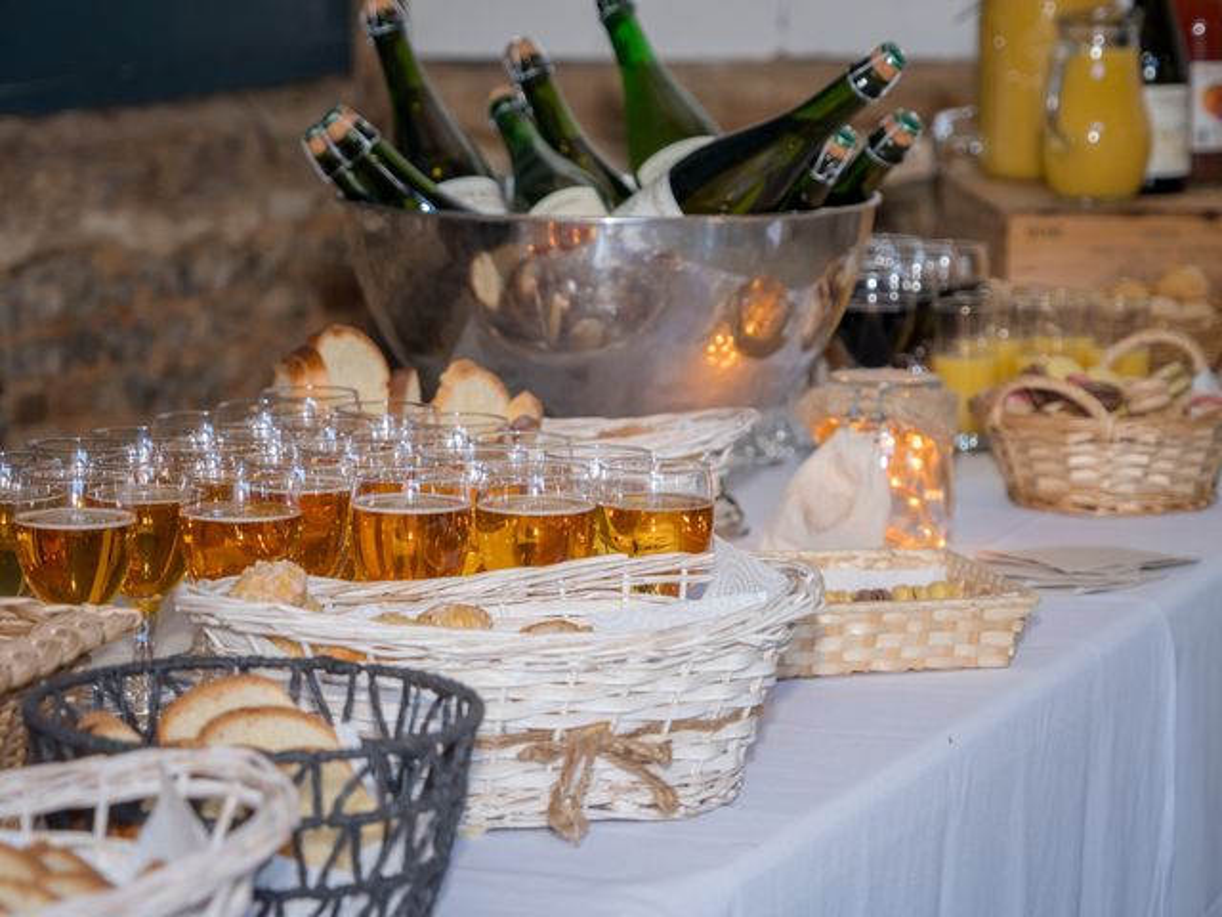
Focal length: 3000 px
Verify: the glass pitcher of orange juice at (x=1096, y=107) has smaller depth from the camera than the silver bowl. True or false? false
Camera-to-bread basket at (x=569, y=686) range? 1.63 m
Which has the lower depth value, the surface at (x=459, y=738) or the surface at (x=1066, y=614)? the surface at (x=459, y=738)
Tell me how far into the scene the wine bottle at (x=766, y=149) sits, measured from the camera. 2.35 m
